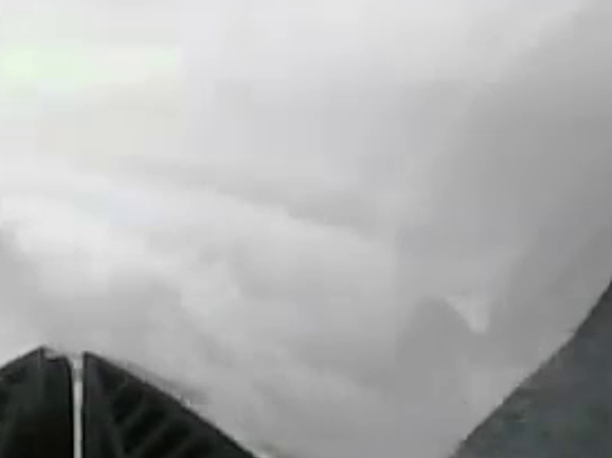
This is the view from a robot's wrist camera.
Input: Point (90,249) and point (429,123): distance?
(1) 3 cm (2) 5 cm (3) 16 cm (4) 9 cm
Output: 2
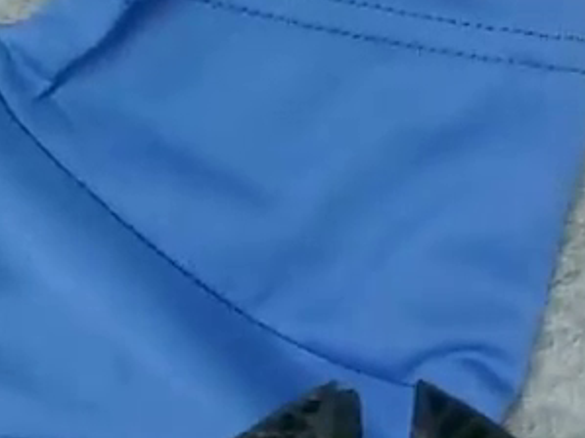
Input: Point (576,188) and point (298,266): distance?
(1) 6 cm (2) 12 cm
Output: 1
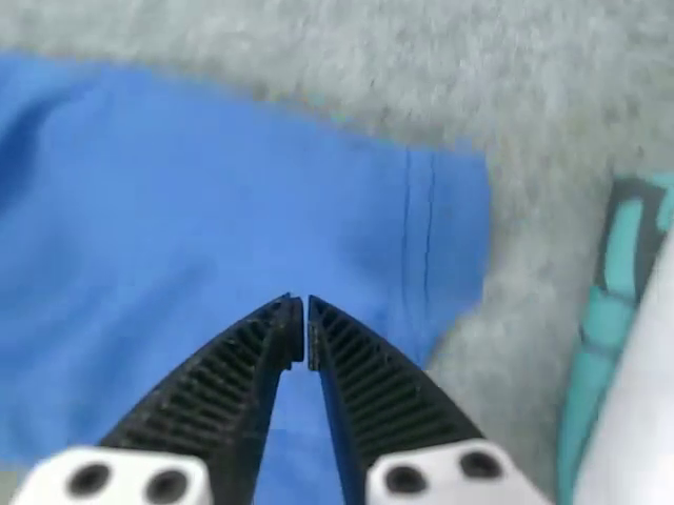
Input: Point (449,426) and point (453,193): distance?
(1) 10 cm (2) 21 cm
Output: 1
